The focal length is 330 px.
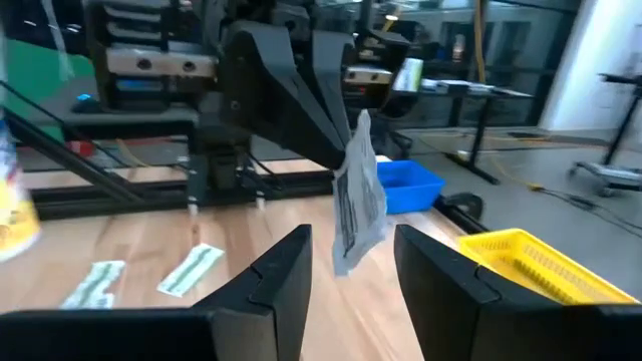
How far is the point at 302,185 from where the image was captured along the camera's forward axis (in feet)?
2.017

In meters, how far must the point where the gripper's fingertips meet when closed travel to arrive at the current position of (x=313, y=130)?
0.060

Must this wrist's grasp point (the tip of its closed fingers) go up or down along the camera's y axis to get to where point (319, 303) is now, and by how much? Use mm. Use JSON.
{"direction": "down", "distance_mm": 121}

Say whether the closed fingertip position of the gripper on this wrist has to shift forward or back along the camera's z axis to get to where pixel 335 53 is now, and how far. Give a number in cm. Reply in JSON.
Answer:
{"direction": "forward", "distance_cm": 7.2}

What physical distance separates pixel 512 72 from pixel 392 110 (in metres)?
1.977

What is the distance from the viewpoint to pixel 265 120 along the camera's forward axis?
0.572 ft

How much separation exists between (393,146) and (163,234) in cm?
253.6

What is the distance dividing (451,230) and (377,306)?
0.230 m

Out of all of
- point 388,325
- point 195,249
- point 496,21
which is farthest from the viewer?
point 496,21

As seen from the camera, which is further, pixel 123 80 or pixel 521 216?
pixel 521 216

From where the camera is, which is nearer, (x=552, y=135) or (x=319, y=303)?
(x=319, y=303)

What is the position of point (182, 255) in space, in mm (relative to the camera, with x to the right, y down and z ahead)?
(-189, 98, 421)

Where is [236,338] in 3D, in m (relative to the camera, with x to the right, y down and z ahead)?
(-0.012, 0.020, 0.041)

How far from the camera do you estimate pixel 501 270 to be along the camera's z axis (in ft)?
1.425

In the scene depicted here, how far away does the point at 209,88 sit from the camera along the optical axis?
0.590 feet

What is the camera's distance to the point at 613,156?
2836 mm

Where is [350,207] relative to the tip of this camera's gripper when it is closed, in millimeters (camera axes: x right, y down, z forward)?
(-1, -8, 18)

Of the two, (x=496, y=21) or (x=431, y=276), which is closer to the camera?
(x=431, y=276)

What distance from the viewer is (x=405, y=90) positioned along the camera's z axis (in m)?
2.291

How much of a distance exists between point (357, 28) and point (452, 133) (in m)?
4.199

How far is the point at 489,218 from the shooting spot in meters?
2.257

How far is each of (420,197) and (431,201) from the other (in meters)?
0.029

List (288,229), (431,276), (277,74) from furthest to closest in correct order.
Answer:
1. (288,229)
2. (277,74)
3. (431,276)

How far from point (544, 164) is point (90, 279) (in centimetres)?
380.0

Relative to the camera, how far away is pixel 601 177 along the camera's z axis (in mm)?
2699

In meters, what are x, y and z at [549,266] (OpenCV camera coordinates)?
(0.275, 0.107, 0.399)

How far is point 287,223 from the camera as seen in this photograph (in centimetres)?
51.3
